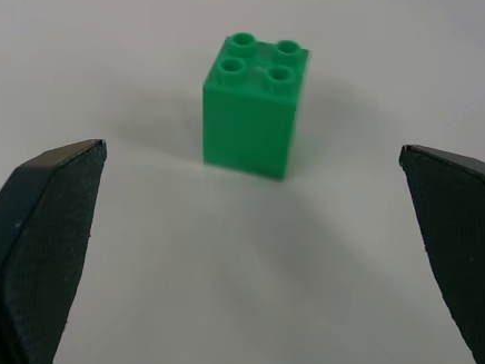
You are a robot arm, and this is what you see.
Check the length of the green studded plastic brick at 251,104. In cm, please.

I'd guess 4.9 cm.

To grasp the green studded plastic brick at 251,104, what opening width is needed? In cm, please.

Approximately 3.3 cm.

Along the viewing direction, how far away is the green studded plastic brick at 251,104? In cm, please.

Approximately 14.9 cm.

